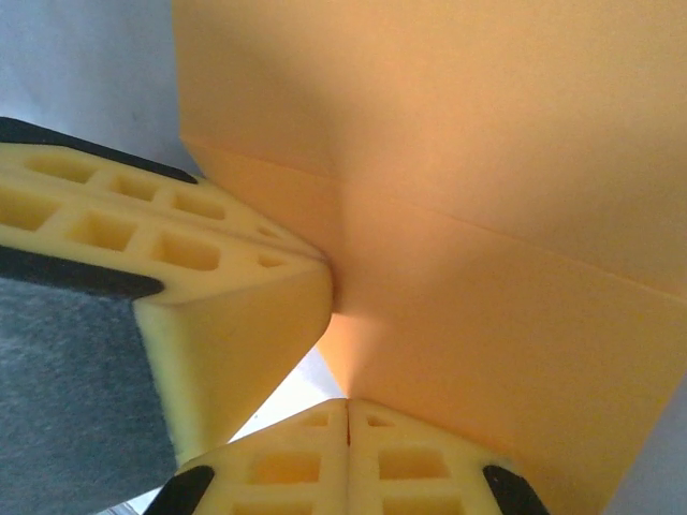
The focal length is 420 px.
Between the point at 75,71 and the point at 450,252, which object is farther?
the point at 75,71

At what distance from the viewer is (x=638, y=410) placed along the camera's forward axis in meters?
0.061

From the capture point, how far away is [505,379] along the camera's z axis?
7.1 centimetres

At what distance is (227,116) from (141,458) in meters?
0.066

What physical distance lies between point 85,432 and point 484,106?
7.3 centimetres

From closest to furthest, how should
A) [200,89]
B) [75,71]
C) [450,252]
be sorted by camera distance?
[450,252] < [200,89] < [75,71]

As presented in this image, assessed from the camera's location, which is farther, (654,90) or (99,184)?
(99,184)

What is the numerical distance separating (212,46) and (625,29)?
71mm

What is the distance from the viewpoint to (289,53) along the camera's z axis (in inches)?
2.97

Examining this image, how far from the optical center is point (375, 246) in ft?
0.255

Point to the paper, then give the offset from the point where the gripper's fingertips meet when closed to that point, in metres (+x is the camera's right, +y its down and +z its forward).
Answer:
(462,161), offset (0.017, -0.051, -0.029)

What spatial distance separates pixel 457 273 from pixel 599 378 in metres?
0.026

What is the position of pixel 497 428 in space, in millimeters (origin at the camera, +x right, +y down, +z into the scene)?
(27, 30, 74)

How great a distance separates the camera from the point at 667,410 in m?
0.061

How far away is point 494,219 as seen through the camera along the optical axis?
65 millimetres

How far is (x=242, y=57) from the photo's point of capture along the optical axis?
81mm

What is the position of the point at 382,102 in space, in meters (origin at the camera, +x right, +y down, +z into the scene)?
(0.006, -0.026, 0.068)

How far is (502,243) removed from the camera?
6.5cm
